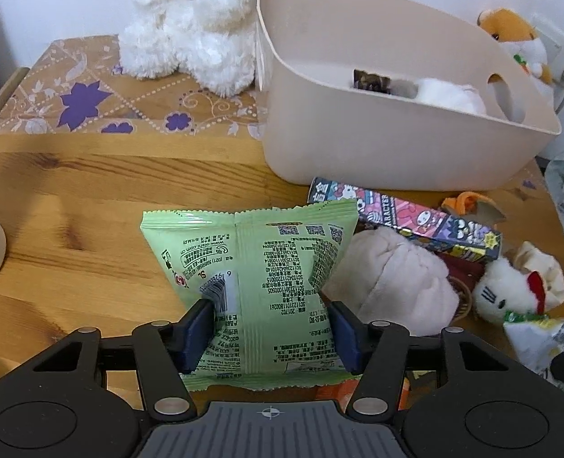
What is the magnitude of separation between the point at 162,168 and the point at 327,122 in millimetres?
166

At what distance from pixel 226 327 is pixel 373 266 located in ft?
0.40

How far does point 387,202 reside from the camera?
279 millimetres

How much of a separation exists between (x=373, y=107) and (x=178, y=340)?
0.19m

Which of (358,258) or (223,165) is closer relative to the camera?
(358,258)

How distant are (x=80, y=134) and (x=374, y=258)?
0.32 metres

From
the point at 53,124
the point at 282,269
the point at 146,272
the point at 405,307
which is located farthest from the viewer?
the point at 53,124

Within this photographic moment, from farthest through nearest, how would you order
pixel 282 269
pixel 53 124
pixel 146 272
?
pixel 53 124, pixel 146 272, pixel 282 269

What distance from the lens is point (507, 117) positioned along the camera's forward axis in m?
0.36

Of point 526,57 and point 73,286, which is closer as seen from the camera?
point 73,286

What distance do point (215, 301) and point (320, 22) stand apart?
1.161 ft

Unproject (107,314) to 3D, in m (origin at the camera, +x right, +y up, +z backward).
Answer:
(-0.136, -0.067, -0.232)

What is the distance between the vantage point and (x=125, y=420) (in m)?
0.05

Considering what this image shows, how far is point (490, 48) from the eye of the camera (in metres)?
0.35

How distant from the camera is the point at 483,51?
1.166ft

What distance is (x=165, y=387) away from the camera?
67 millimetres

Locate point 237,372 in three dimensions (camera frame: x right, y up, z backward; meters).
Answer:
(-0.018, -0.060, -0.132)

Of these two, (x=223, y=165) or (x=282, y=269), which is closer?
(x=282, y=269)

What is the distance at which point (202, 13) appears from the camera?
0.28 metres

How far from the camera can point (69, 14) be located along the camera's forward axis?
360 millimetres

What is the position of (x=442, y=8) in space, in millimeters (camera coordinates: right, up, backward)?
(243, 332, -383)

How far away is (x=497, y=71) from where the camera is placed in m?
0.35

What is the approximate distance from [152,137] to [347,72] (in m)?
0.26
